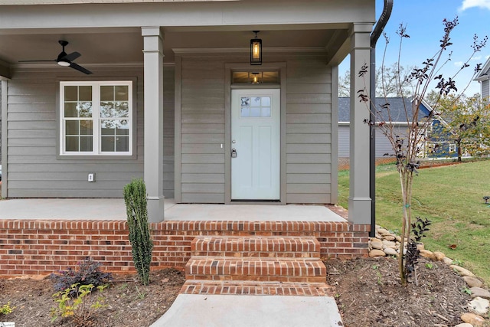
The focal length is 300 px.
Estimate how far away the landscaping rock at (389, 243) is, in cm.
354.5
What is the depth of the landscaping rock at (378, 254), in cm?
327.5
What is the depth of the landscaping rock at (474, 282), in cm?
265.3
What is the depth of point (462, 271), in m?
2.875
